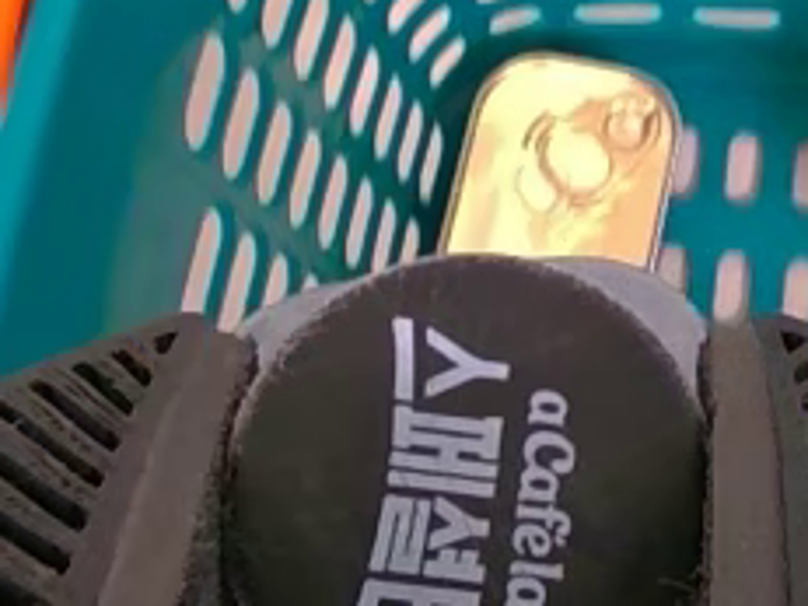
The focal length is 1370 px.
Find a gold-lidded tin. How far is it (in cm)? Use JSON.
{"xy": [568, 141], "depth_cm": 36.6}
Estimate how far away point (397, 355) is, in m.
0.109
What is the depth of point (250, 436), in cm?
10.7
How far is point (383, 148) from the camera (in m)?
0.355
